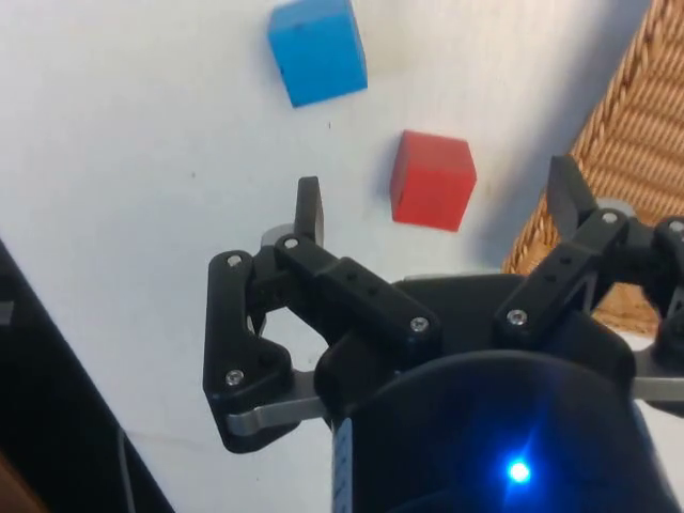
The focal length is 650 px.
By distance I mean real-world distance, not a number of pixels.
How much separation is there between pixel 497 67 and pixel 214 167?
219mm

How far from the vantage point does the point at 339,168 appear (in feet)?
1.635

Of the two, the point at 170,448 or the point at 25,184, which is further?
the point at 170,448

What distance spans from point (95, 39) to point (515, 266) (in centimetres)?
33.2

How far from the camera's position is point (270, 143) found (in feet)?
1.594

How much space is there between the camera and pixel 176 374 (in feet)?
2.124

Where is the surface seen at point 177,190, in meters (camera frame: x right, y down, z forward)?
(-0.131, -0.061, 0.513)

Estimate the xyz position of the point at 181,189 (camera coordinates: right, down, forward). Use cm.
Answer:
(-12.8, -6.2, 51.2)

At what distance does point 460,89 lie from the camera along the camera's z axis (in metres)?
0.458

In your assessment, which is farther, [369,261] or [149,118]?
[369,261]

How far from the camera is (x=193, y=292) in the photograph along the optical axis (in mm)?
579

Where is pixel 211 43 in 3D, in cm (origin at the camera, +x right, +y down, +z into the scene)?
(-9.0, -15.1, 44.0)

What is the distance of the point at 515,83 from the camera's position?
456mm

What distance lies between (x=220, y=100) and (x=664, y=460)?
611 mm

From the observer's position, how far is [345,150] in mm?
488

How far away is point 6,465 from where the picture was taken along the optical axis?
0.828 metres

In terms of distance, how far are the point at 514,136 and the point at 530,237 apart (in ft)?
0.256

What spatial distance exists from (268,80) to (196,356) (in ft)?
0.961

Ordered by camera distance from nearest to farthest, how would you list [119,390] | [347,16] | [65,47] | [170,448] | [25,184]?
[347,16] < [65,47] < [25,184] < [119,390] < [170,448]

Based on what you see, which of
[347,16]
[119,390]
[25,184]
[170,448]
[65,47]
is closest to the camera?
[347,16]

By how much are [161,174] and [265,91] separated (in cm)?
10.9

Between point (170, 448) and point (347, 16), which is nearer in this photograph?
point (347, 16)

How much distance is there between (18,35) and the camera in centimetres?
43.8
